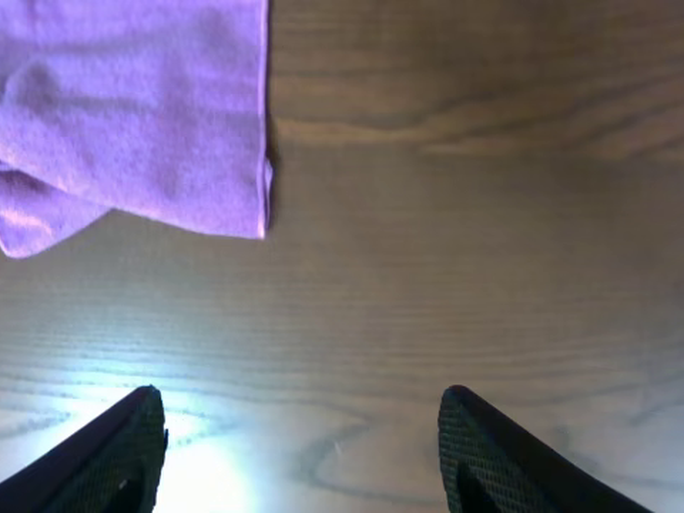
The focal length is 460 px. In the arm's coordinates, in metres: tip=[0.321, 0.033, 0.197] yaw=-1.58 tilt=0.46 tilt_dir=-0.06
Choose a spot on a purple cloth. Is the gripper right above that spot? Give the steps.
Purple cloth: pixel (64, 109)
Going straight down, the gripper lands at: (289, 317)
Offset right in the picture ≈ -0.126 m
Offset up in the picture ≈ 0.119 m
Picture right, in the arm's axes = (cos(yaw), sin(yaw)) = (cos(-1.58), sin(-1.58)) = (-0.009, -1.000)
Picture up, in the arm's axes = (-sin(yaw), cos(yaw)) = (1.000, -0.009)
Move = offset right × picture right + offset up × picture up = -0.126 × (-0.009, -1.000) + 0.119 × (1.000, -0.009) = (0.120, 0.125) m
Goal = tip + move = (0.321, 0.033) + (0.120, 0.125) = (0.441, 0.158) m
Length of the move = √(0.120² + 0.125²) = 0.173 m
Lined up (within 0.02 m)? 0.173 ≥ 0.02, so no
